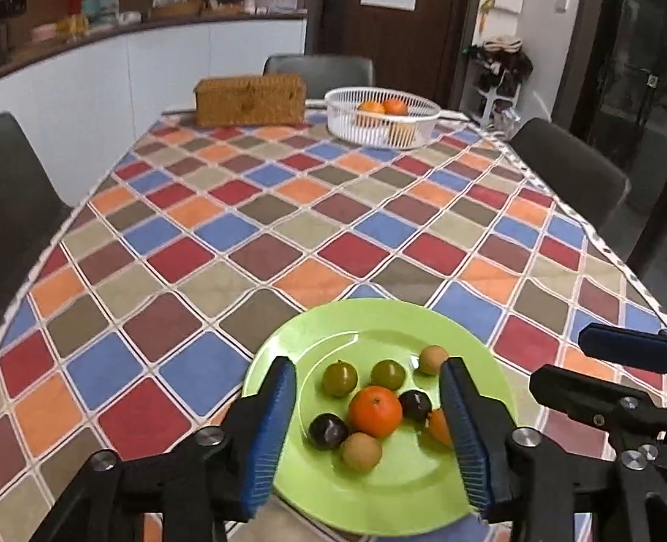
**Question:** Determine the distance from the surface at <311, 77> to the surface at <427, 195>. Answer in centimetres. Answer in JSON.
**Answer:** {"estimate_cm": 72.6}

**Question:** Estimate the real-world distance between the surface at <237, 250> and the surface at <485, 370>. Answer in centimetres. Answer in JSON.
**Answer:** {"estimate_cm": 30.9}

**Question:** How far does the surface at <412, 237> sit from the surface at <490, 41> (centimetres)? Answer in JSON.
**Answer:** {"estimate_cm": 194.8}

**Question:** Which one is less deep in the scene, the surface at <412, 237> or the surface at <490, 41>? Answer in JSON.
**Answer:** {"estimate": "surface at <412, 237>"}

